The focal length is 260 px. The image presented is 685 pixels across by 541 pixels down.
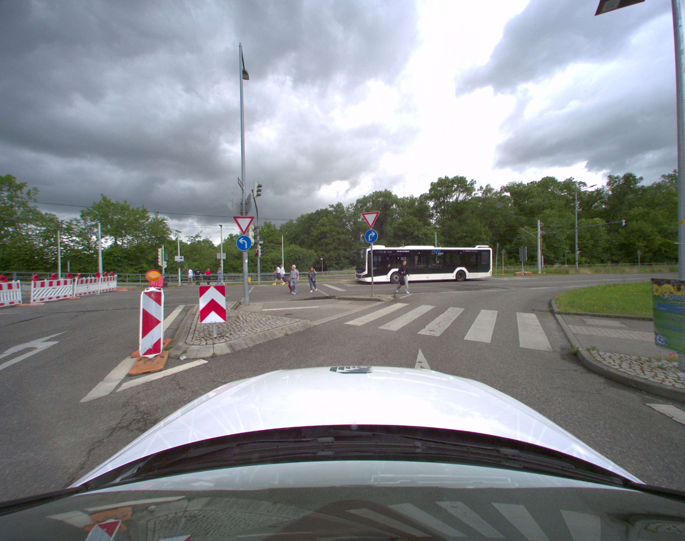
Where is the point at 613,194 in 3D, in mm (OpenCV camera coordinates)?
(73326, -20291, 70503)

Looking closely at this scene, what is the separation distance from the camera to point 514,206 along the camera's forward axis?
66.4m

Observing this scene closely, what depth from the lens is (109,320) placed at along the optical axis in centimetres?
766

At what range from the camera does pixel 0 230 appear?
28.7m

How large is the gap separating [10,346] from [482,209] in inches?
2827

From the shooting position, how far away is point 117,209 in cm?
3349

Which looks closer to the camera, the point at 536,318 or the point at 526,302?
the point at 536,318

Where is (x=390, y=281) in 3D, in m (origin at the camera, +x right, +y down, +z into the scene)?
(3.45, 0.96, 20.25)

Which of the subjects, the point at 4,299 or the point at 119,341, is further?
the point at 4,299

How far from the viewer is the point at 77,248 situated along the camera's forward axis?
30276 millimetres

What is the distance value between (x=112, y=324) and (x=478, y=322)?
10.1 m

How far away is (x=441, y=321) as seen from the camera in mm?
6992

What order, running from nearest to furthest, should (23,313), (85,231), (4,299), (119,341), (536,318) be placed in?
(119,341)
(536,318)
(23,313)
(4,299)
(85,231)

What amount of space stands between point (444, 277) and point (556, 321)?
14870 millimetres

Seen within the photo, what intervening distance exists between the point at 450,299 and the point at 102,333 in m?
11.5

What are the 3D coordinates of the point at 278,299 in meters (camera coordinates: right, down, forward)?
(-3.19, 1.41, 11.87)

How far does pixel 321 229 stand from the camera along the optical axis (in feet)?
209

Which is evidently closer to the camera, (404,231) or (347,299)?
(347,299)

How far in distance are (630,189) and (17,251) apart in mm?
117680

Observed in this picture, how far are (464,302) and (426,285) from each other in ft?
27.3

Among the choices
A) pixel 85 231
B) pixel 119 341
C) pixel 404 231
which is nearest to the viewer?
pixel 119 341

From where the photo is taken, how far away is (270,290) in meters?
16.2

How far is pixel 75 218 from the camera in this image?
33170 mm
